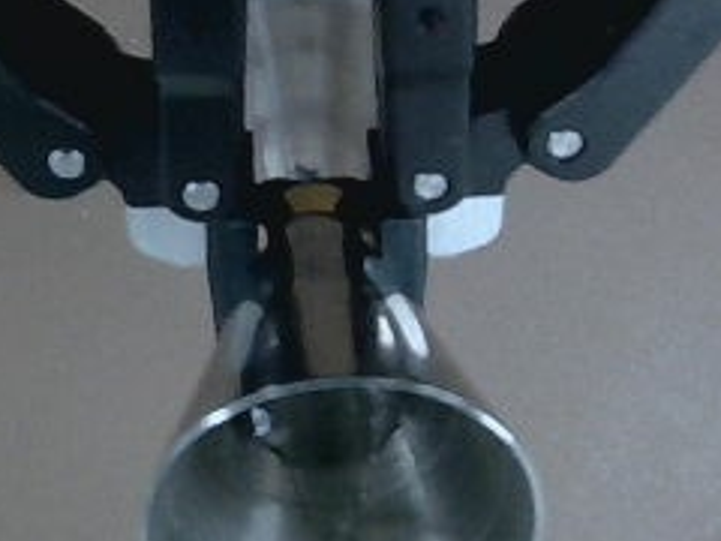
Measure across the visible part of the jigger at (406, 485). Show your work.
True size ≈ 4.5 cm
Opposite edges: (192, 395), (533, 539)
Size in pixels = sqrt((533 - 192)^2 + (539 - 395)^2) = 370 px
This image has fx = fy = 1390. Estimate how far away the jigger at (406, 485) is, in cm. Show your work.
Distance from the camera = focal length * true size / size in pixels = 1390 * 4.5 / 370 = 16.9 cm
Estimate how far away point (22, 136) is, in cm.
17.9
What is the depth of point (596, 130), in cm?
17.9
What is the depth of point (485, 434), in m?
0.17
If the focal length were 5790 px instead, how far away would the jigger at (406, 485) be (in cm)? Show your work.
Distance from the camera = focal length * true size / size in pixels = 5790 * 4.5 / 370 = 70.4 cm
